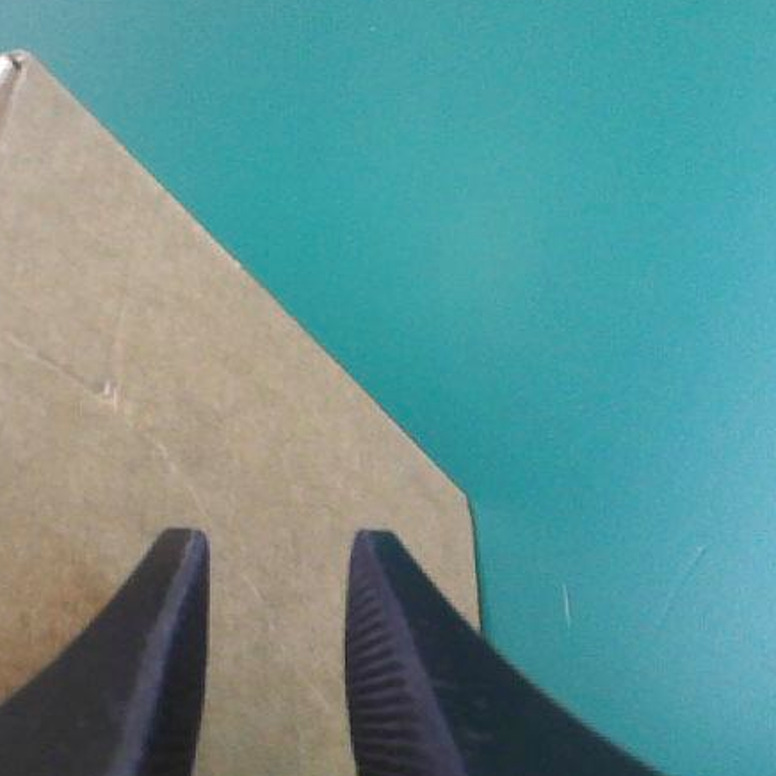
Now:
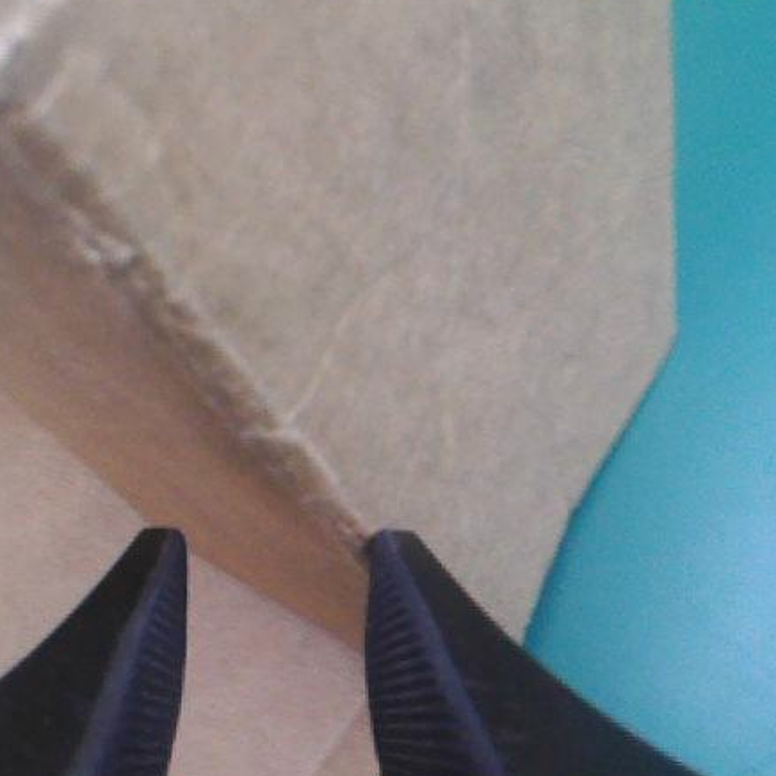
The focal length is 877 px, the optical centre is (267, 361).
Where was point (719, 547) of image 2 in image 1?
hidden
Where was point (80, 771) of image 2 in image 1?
on the gripper
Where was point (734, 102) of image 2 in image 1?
[459, 290]
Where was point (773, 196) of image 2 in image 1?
[500, 364]
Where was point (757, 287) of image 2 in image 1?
[503, 444]
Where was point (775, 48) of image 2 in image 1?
[480, 239]
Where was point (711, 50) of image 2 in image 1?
[436, 250]
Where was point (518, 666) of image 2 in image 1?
on the gripper
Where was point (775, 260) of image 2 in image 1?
[511, 418]
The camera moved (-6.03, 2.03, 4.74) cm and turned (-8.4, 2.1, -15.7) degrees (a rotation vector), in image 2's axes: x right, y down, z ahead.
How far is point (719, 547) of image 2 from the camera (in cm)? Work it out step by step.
Match in image 1: hidden, so can't triangulate
Depth by eye ~ 18.7 cm
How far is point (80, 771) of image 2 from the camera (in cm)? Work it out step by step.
Match in image 1: it moves with the camera, so can't triangulate
Depth by eye ~ 6.6 cm
